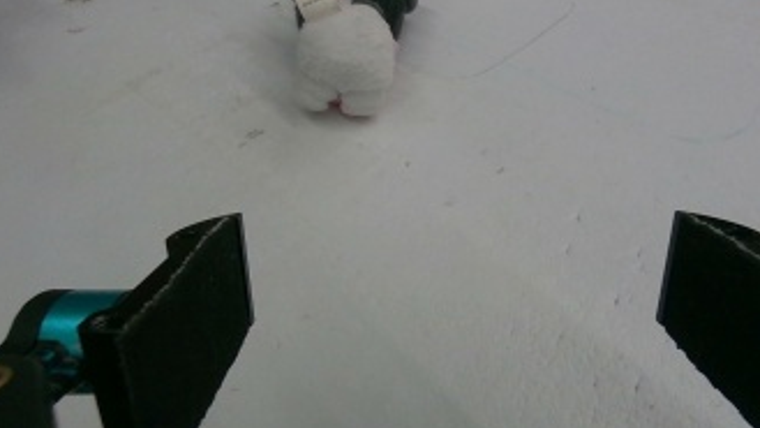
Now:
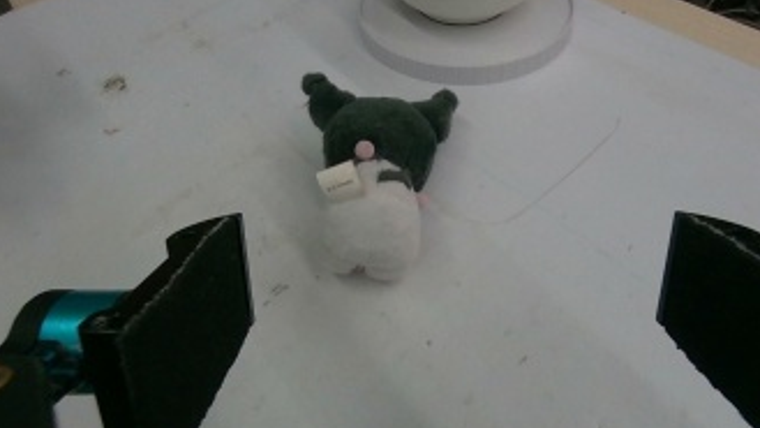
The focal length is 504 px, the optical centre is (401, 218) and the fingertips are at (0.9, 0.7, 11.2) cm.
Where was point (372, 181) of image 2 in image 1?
[347, 3]
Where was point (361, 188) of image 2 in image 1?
[336, 4]
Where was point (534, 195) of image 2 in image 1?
[500, 57]
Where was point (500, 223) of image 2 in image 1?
[470, 76]
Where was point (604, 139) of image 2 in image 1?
[561, 18]
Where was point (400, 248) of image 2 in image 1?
[375, 63]
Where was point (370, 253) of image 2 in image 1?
[346, 67]
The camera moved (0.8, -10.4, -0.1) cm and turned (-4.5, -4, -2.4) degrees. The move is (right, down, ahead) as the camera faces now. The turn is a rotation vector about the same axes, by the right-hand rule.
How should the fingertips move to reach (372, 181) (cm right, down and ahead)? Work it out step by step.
Same point in image 1: (347, 3)
Lens distortion: small
Without the rotation = (347, 3) rotated by (4.5, 4, 2.4) degrees = (391, -46)
Parallax in y = -46 - 181 = -227 px
Pixels from centre = -46 - 218 = -264 px
Depth = (focal length * move down - pixels from centre * move ahead) / parallax = (504 * (-10.4) - (-264) * (-0.1)) / (-227) = (-5241.6 - 26.4) / (-227) = -5268 / (-227) = 23.2 cm
Right of the camera = (x - centre x) * depth / focal length = (372 - 401) * 23.2 / 504 = -1.3 cm
Down from the camera = (y - centre y) * depth / focal length = (181 - 218) * 23.2 / 504 = -1.7 cm
From the fingertips = (right, down, depth) - fingertips = (-1.3, -1.7, 23.2) - (0.9, 0.7, 11.2) = (-2.2, -2.4, 12.0) cm
Between the fingers? no
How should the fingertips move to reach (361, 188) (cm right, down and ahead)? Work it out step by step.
Same point in image 1: (336, 4)
Lens distortion: small
Without the rotation = (336, 4) rotated by (4.5, 4, 2.4) degrees = (380, -45)
Parallax in y = -45 - 188 = -233 px
Pixels from centre = -45 - 218 = -263 px
Depth = (focal length * move down - pixels from centre * move ahead) / parallax = (504 * (-10.4) - (-263) * (-0.1)) / (-233) = (-5241.6 - 26.3) / (-233) = -5267.9 / (-233) = 22.6 cm
Right of the camera = (x - centre x) * depth / focal length = (361 - 401) * 22.6 / 504 = -1.8 cm
Down from the camera = (y - centre y) * depth / focal length = (188 - 218) * 22.6 / 504 = -1.3 cm
From the fingertips = (right, down, depth) - fingertips = (-1.8, -1.3, 22.6) - (0.9, 0.7, 11.2) = (-2.7, -2.0, 11.4) cm
Between the fingers? no
